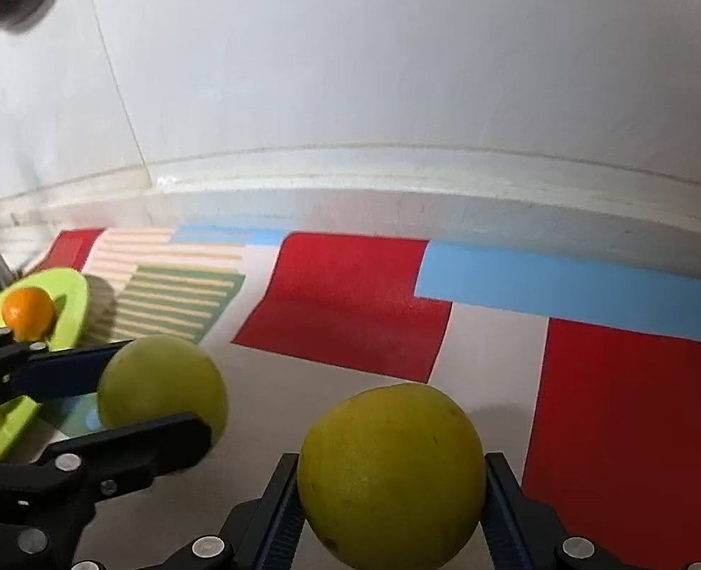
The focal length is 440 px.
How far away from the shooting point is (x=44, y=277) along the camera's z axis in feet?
1.004

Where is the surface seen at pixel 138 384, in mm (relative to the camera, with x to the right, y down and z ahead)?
(-68, 29, 126)

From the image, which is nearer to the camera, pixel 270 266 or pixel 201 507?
pixel 201 507

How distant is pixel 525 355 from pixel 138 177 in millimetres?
317

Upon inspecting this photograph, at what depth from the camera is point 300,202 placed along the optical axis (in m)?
0.261

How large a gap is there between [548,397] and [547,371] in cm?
1.3

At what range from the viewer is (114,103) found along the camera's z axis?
28.8cm

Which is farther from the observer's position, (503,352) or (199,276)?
(199,276)

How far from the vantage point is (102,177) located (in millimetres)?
349

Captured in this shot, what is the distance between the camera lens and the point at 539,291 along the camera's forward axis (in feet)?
0.648

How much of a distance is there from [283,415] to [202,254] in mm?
146

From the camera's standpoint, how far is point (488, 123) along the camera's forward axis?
203mm

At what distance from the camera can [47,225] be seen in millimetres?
416

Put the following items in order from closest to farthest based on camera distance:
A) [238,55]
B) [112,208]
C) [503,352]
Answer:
[503,352] < [238,55] < [112,208]

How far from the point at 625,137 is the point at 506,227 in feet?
0.259

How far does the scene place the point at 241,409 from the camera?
0.185m

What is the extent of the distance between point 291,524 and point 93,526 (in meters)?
0.126

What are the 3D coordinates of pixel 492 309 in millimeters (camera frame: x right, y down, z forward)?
(67, 11, 199)

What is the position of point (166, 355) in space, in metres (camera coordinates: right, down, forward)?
(-0.061, 0.022, 0.135)

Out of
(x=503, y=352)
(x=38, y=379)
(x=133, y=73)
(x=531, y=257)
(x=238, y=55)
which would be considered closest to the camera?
(x=38, y=379)

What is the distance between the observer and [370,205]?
0.793ft

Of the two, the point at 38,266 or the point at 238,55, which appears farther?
the point at 38,266

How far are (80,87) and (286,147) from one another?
207 mm
